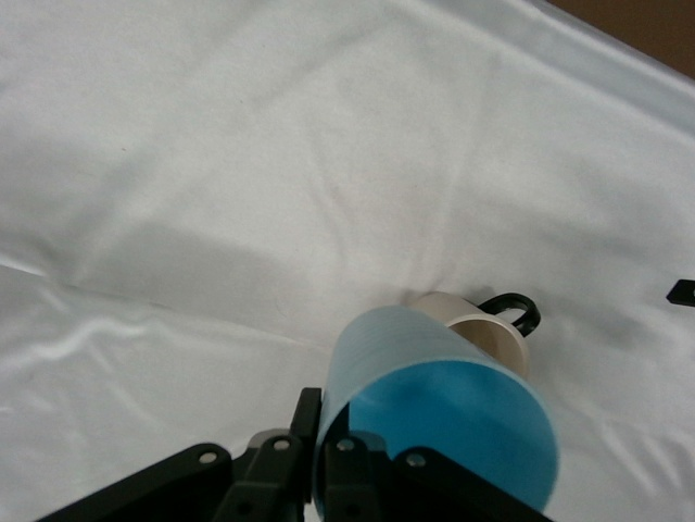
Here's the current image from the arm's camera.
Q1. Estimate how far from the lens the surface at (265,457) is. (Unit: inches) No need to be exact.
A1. 4 in.

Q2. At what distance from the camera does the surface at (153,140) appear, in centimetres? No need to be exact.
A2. 34 cm.

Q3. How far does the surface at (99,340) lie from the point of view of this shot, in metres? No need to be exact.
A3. 0.36 m.

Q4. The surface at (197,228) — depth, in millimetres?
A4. 356 mm.

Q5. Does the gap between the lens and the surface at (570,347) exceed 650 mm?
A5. No.

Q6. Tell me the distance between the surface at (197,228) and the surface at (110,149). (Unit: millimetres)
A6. 91 mm.

